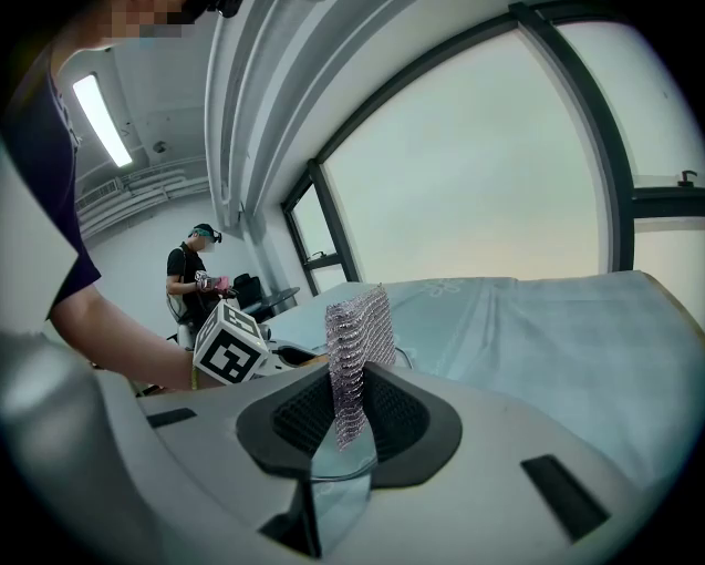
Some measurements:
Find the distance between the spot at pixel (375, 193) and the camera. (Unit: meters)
1.03 m

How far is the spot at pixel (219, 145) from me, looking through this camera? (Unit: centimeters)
81 cm

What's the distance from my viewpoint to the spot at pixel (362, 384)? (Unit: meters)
0.09 m

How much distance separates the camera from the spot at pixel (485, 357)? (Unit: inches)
9 in

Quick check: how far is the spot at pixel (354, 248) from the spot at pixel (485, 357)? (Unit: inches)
51 in

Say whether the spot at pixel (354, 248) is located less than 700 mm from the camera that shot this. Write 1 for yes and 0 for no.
0

